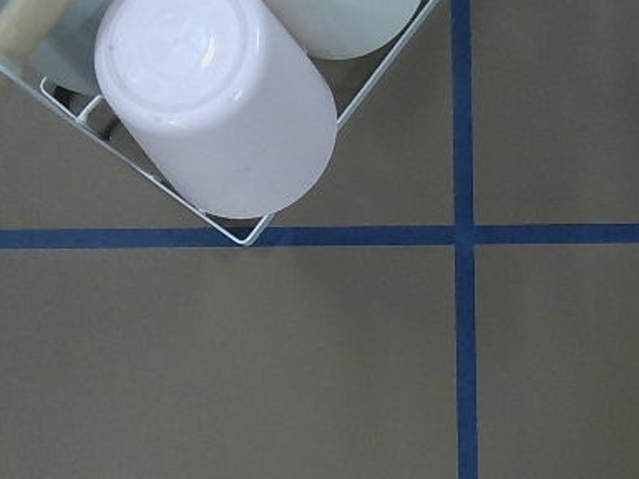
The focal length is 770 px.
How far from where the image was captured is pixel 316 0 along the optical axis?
0.878 feet

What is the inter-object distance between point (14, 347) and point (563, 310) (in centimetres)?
28.0

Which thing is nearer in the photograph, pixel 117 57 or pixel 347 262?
pixel 117 57

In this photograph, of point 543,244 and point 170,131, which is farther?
point 543,244

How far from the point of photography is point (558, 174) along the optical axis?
0.39 meters

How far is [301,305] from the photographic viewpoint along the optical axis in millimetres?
392

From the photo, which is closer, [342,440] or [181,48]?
[181,48]

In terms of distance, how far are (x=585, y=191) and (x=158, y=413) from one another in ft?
0.80

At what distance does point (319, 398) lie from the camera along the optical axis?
38.7cm

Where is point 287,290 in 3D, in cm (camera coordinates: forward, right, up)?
(39.3, -1.6, -2.6)

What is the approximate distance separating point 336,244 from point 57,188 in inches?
5.78

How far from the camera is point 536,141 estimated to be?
39.3cm

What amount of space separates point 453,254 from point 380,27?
13.2cm

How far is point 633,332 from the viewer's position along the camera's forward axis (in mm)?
381

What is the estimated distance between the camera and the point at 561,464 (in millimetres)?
377

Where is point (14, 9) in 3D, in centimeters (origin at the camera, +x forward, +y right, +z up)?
(23.3, -9.0, 6.8)

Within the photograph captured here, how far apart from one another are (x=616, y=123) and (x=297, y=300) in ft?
0.61

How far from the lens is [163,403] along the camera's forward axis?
0.39 m

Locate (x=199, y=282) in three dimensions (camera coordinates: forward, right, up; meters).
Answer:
(0.396, -0.061, -0.022)

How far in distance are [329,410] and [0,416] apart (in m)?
0.17

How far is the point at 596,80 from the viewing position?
39.4 centimetres
